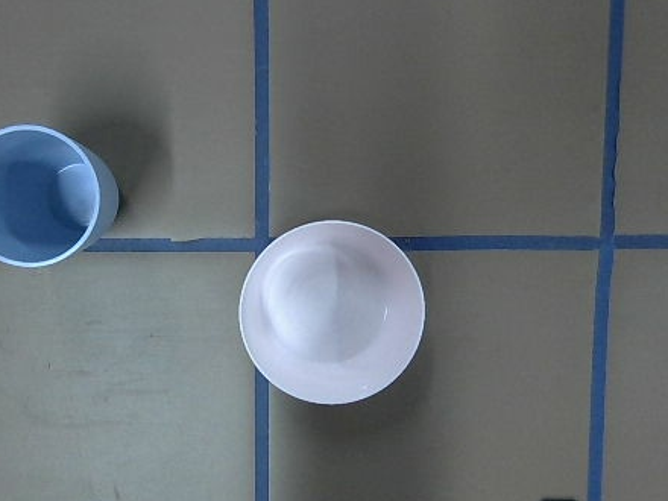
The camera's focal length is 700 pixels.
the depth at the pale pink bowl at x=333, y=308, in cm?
About 49.1 cm from the camera.

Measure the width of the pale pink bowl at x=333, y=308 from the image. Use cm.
12.0 cm wide.

